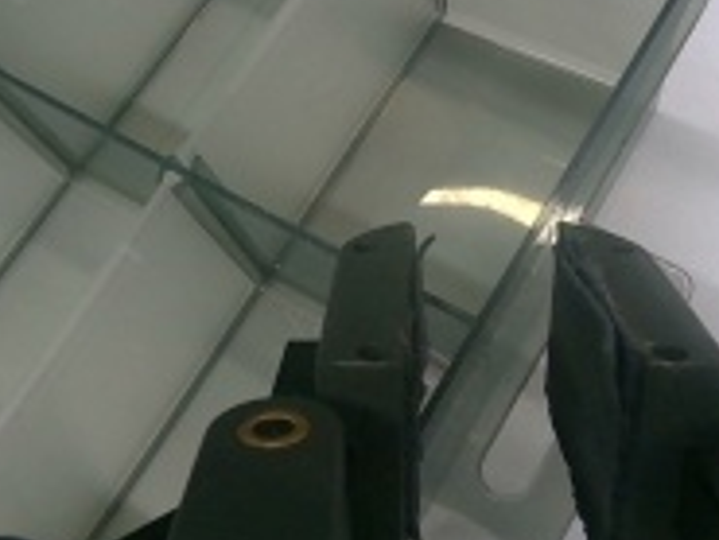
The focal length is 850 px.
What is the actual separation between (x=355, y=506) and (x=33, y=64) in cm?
11.1

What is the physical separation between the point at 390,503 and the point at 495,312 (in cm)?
2.5

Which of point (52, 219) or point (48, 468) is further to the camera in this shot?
point (52, 219)

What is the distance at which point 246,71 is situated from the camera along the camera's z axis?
122mm

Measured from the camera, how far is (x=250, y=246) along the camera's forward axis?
0.135 m

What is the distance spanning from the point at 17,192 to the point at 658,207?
11.7 centimetres

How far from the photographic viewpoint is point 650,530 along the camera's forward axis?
7.6cm

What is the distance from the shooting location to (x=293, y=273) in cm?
13.8

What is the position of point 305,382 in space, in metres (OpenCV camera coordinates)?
(-0.005, 0.011, 0.083)

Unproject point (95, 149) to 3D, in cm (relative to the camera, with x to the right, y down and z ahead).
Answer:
(-4.3, -2.0, 14.0)

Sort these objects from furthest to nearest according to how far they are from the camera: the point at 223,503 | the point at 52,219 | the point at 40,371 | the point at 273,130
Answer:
the point at 52,219 → the point at 273,130 → the point at 40,371 → the point at 223,503

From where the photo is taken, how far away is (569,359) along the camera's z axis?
0.090 metres

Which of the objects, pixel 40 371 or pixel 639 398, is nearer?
pixel 639 398

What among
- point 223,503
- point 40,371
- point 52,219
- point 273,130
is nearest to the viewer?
point 223,503

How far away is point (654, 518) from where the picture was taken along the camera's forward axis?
0.246ft

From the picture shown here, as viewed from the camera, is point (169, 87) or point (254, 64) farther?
point (169, 87)

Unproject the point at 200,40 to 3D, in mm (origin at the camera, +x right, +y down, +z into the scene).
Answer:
(-33, -48, 179)

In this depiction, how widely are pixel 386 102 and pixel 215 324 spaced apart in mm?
54

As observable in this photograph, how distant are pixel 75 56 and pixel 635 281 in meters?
0.117

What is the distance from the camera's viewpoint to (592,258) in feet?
0.290

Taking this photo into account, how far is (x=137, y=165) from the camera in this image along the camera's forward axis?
129 mm

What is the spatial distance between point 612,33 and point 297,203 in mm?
64

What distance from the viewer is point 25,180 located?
16.2cm
